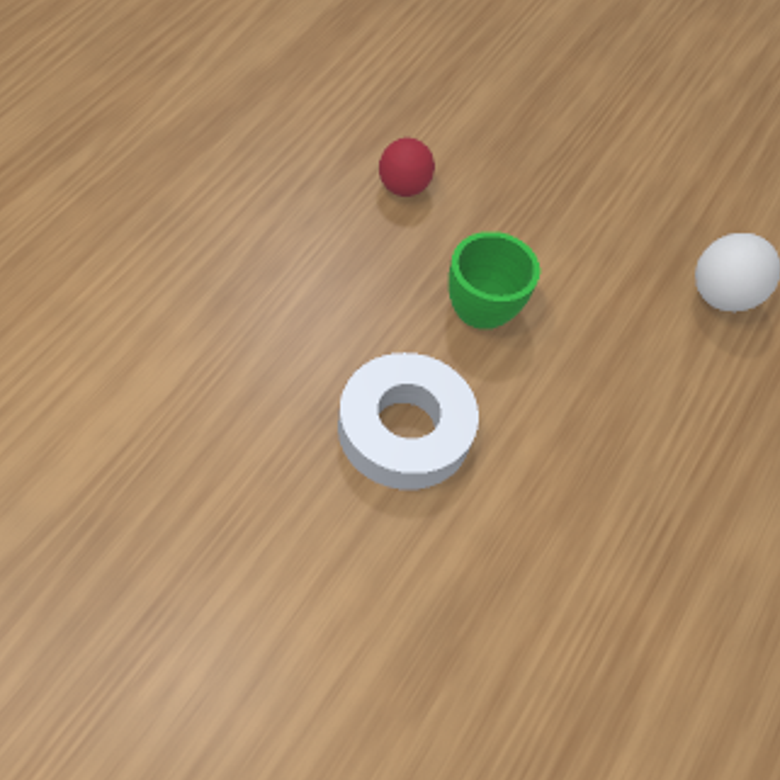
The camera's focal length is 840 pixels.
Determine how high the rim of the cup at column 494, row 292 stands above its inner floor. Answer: 3.0cm
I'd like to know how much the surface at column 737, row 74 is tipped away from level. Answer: 0 deg
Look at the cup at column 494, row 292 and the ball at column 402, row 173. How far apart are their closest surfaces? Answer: 5.8cm
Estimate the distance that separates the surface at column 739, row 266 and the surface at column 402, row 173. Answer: 19.1cm
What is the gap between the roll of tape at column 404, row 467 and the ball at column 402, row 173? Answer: 11.8cm
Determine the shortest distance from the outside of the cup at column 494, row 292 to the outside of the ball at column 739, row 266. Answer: 9.6cm
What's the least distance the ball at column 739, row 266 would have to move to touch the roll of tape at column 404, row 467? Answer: 15.3cm
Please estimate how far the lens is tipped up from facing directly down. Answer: 33 deg
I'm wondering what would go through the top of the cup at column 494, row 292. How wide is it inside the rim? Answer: 4.0cm
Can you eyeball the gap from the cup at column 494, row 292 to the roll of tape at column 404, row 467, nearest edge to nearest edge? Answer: 3.6cm
